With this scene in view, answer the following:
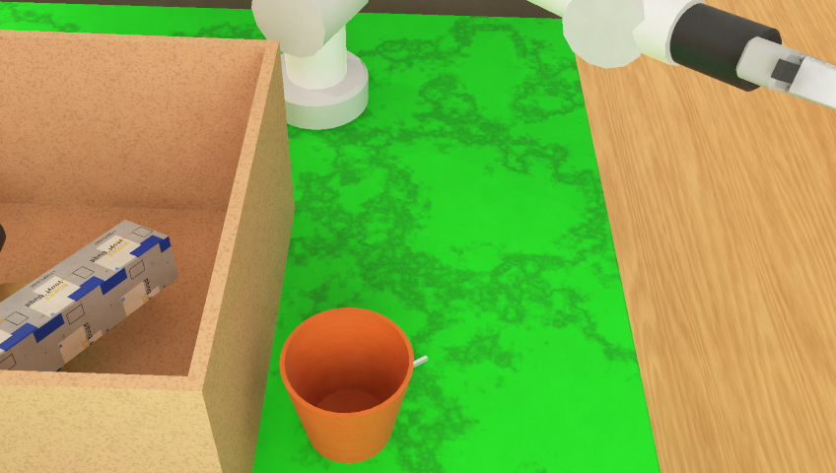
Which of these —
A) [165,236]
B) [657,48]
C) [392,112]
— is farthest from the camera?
[392,112]

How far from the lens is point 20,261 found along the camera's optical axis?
0.71m

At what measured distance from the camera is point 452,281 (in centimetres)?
71.3

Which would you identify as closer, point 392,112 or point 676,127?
point 392,112

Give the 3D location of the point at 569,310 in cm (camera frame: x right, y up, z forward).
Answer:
(11.8, -5.8, 69.6)

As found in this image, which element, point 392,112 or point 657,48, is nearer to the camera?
point 657,48

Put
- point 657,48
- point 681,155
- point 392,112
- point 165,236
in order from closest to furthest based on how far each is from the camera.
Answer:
1. point 165,236
2. point 657,48
3. point 392,112
4. point 681,155

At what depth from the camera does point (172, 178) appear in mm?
730

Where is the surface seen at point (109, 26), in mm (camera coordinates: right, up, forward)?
(-327, 223, 945)

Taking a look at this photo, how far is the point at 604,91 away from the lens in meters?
2.15

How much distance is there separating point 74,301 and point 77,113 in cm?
17.5

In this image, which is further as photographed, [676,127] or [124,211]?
[676,127]

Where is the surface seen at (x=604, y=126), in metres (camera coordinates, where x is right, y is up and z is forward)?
(0.431, 0.253, 2.053)

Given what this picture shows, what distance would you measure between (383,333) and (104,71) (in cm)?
28.5

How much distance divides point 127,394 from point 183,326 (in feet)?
0.77

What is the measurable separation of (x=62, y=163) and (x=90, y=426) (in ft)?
1.07

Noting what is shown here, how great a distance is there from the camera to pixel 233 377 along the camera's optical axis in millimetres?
513

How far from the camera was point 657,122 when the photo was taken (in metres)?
2.07

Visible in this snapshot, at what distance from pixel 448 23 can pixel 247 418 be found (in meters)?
0.55

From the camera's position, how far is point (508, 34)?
37.72 inches

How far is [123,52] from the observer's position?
0.64 meters

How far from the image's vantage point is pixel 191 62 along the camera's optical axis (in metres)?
0.65

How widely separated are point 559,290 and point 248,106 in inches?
11.08
